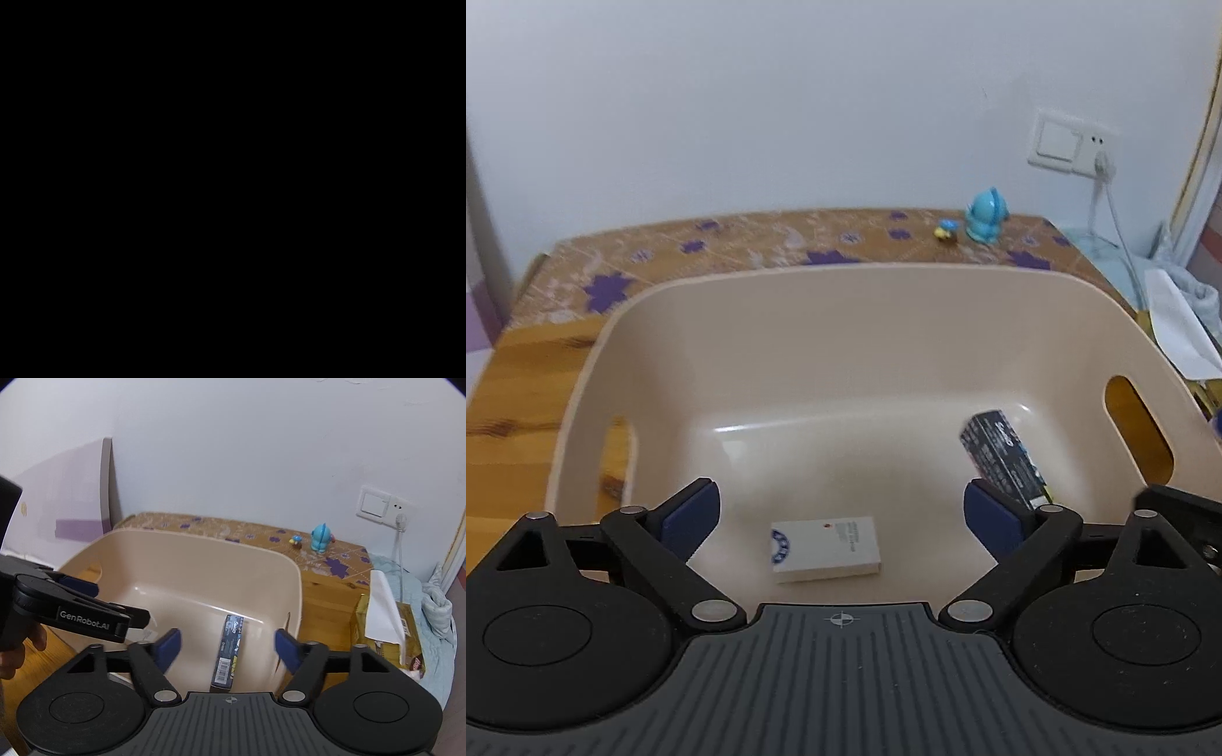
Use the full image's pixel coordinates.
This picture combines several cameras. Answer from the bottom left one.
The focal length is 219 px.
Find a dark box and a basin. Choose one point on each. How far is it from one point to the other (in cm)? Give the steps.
Dark box: pixel (228, 651), depth ≈ 26.0 cm
Basin: pixel (204, 563), depth ≈ 31.0 cm
Gap in the image plane ≈ 11.7 cm
Depth gap = 31.0 - 26.0 = 5.0 cm
Distance = √(gap in the image plane² + depth gap²) = √(11.7² + 5.0²) = 12.7 cm
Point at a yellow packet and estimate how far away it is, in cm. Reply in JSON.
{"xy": [411, 630], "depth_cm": 22.4}
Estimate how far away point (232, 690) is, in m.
0.24
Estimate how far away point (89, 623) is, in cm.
12.4
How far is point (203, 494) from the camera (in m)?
0.61
